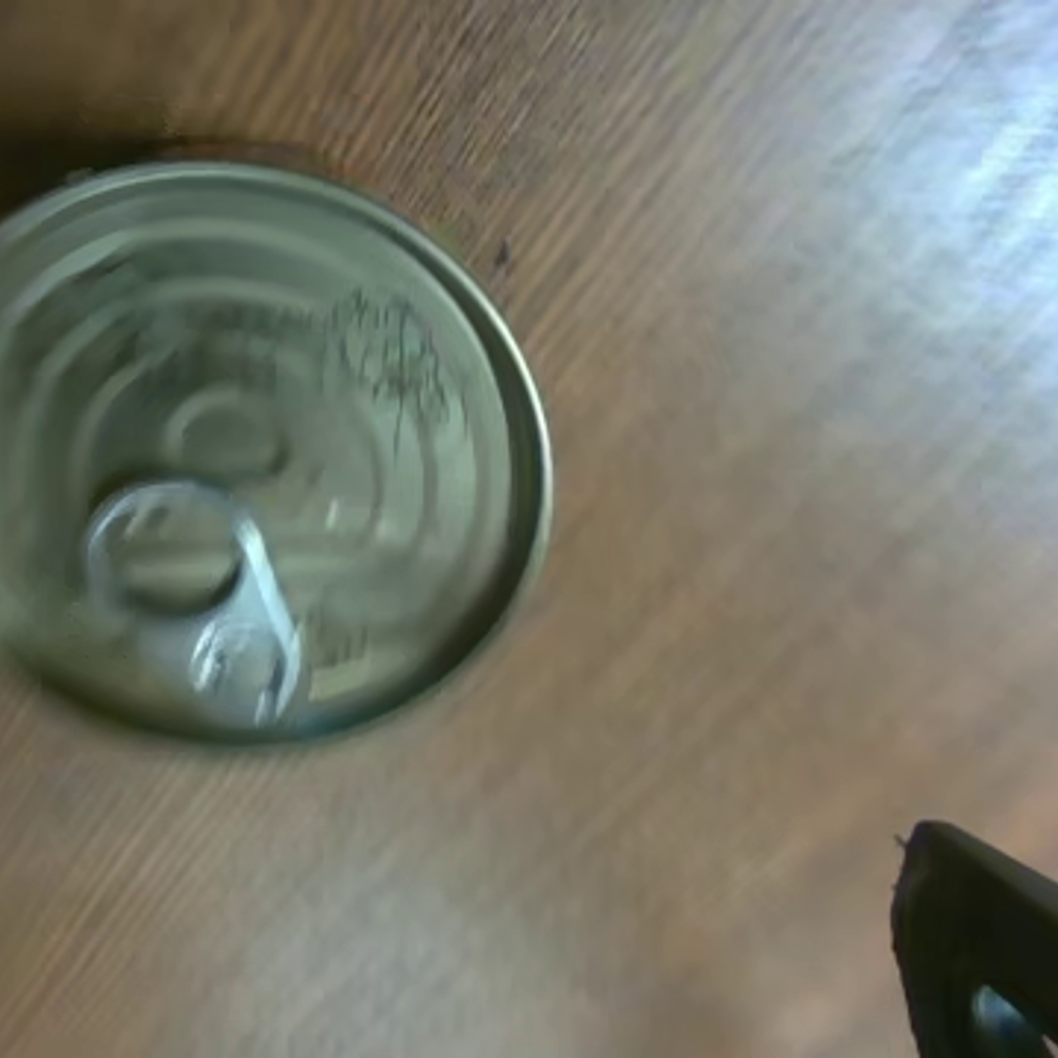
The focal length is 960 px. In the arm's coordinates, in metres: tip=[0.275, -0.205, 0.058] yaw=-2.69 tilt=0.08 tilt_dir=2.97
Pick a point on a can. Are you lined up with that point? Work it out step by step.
Can: at (218, 427)
Where the gripper would land: (392, 671)
Gap right in the picture ≈ -0.021 m
Gap up in the picture ≈ 0.033 m
Picture right, in the arm's axes = (cos(yaw), sin(yaw)) = (cos(-2.69), sin(-2.69)) = (-0.900, -0.436)
Picture up, in the arm's axes = (-sin(yaw), cos(yaw)) = (0.436, -0.900)
Move = gap right * picture right + gap up * picture up = -0.021 * (-0.900, -0.436) + 0.033 * (0.436, -0.900) = (0.033, -0.021) m
New position = tip + move = (0.275, -0.205) + (0.033, -0.021) = (0.308, -0.226) m
Length of the move = sqrt(0.033^2 + (-0.021)^2) = 0.039 m
Lined up (within 0.02 m)? 0.039 >= 0.02, so no
